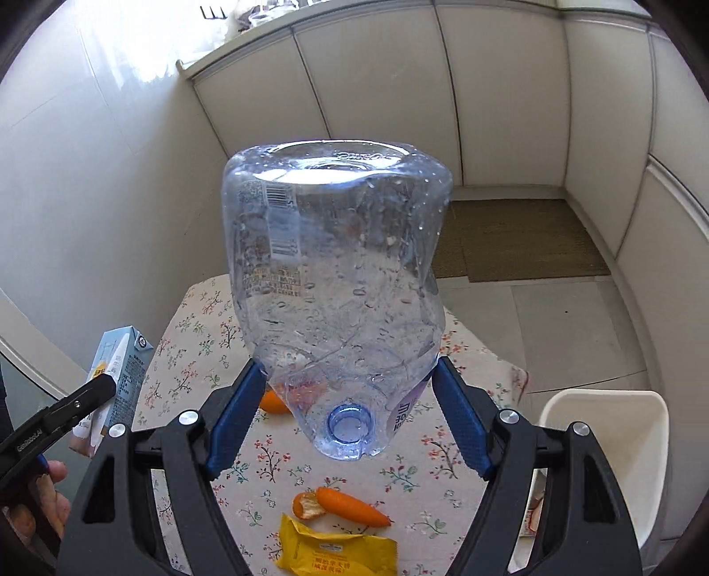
The estimated depth of the spot at (478, 77) from the camera is 53 cm.
The spot at (477, 117) is at a depth of 63 cm.
Between the spot at (500, 391) and the spot at (140, 349), the one more in the foreground is the spot at (140, 349).
The distance between the lens and the spot at (284, 409) is 31 cm.
